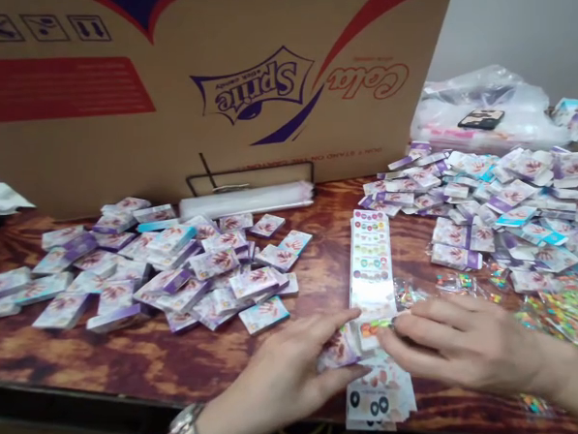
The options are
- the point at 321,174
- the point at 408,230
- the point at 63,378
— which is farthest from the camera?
the point at 321,174

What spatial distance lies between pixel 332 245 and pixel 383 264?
0.120 meters

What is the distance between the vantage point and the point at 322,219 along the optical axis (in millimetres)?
604

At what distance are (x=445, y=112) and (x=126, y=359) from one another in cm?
81.8

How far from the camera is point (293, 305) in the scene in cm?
48.1

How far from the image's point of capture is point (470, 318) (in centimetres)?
20.9

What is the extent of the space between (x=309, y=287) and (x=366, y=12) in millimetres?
534

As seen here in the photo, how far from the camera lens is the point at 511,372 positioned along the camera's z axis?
19.7 centimetres

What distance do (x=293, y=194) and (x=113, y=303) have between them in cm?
35.2

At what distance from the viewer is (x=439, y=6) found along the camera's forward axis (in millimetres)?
372

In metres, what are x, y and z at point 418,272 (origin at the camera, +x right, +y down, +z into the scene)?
(0.223, 0.126, 0.503)

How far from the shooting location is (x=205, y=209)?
1.962 feet

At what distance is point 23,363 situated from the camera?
1.563 ft

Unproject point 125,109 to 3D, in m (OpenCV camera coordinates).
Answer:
(-0.218, -0.194, 0.441)

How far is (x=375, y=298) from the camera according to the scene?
0.422m

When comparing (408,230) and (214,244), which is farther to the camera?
(408,230)

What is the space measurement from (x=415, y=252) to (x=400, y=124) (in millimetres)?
334

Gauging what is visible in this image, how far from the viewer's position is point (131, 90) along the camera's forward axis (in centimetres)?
41.5

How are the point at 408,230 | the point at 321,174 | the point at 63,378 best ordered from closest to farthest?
1. the point at 63,378
2. the point at 408,230
3. the point at 321,174

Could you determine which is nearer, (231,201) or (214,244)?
(214,244)

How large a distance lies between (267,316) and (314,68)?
0.481 metres

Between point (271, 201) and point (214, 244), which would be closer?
point (214, 244)

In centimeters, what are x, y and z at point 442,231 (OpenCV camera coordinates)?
(28.8, 3.8, 53.5)
